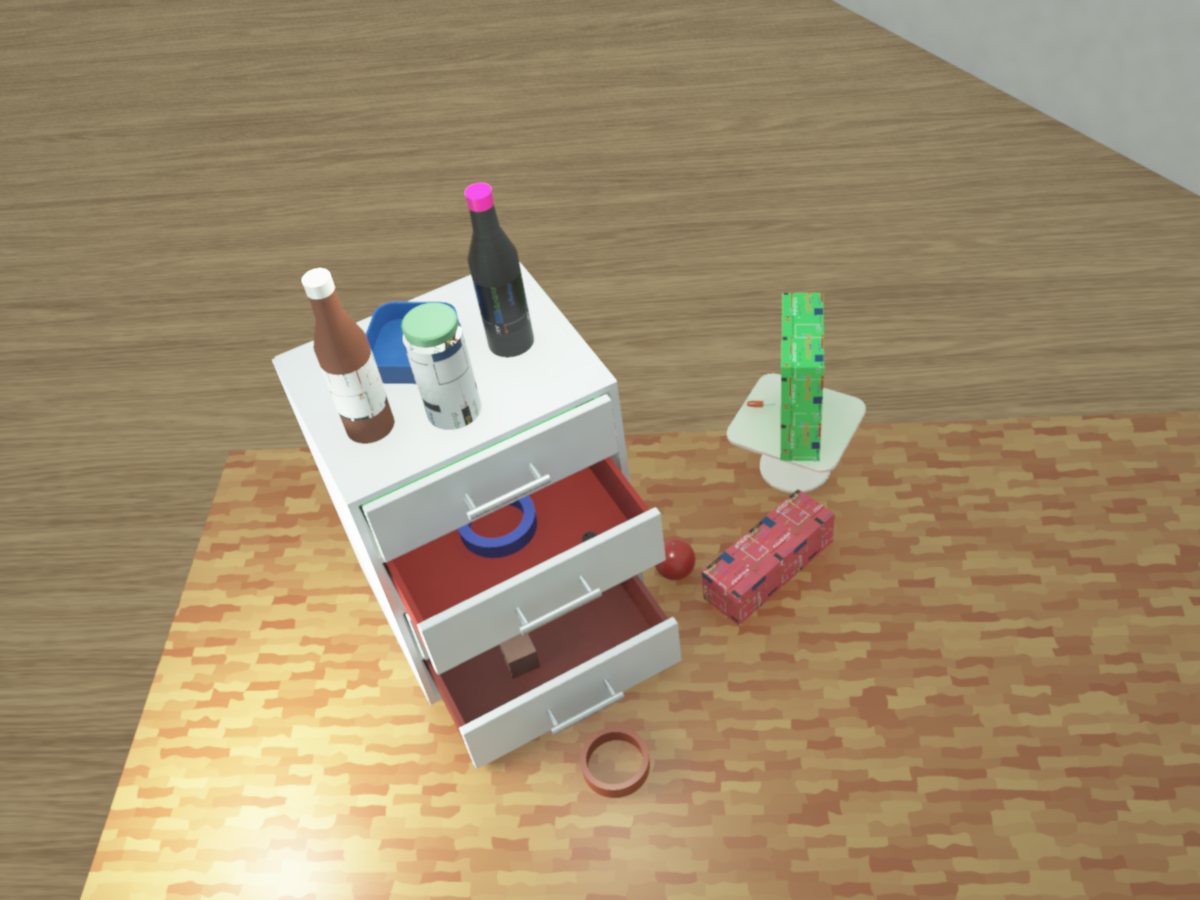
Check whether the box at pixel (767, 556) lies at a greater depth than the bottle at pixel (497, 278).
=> Yes.
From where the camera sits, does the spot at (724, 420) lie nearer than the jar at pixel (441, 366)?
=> No.
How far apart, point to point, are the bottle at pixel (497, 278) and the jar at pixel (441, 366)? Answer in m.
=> 0.14
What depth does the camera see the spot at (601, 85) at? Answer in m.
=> 4.10
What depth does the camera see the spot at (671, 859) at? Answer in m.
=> 1.49
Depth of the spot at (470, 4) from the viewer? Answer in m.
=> 4.59
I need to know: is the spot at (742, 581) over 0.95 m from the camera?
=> Yes.
